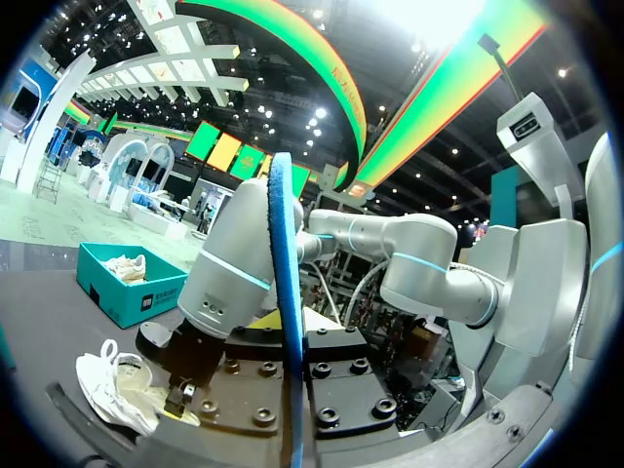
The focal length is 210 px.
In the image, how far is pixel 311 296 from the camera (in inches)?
91.19

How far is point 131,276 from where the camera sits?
54.3 cm

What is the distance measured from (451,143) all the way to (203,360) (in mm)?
5742

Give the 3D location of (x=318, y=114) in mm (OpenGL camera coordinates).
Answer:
(354, 3160, -4846)

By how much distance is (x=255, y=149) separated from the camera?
6.654 metres

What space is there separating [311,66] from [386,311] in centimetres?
435.3

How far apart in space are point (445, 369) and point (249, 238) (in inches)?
86.46

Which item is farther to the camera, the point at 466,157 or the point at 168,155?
the point at 168,155

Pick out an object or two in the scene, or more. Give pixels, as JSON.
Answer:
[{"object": "insole", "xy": [287, 321]}]

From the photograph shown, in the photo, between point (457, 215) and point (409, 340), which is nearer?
point (409, 340)

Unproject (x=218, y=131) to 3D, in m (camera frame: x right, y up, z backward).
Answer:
(-3.000, 3.564, -6.126)

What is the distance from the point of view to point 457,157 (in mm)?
4078

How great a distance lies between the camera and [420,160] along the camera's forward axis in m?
4.949

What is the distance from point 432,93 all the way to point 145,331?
14.350 feet

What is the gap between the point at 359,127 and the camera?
4482mm

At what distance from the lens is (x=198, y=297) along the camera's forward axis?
0.187m

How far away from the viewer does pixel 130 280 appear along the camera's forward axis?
0.548 metres

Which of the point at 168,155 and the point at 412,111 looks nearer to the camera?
the point at 412,111
